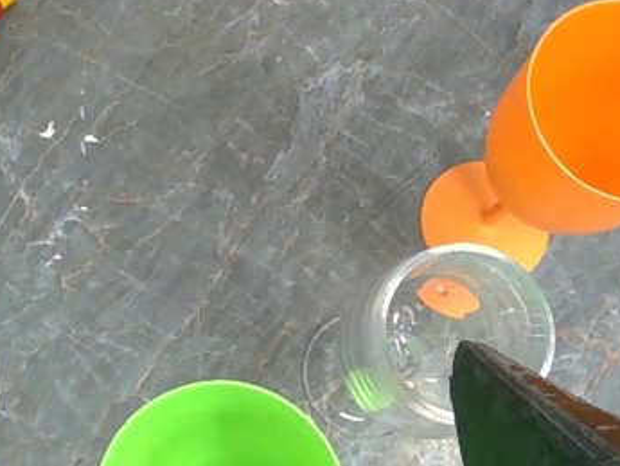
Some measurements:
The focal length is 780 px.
depth reading for the spot at (389, 315) (mm)	274
the spot at (182, 340) compared to the spot at (259, 412), nearer	spot at (259, 412)
measured depth of the spot at (274, 286) (mm)	434
distance from the spot at (259, 412) to the spot at (182, 340) (mm)	152
the spot at (171, 405) z-depth (mm)	266
the spot at (387, 432) range from camera (mm)	420
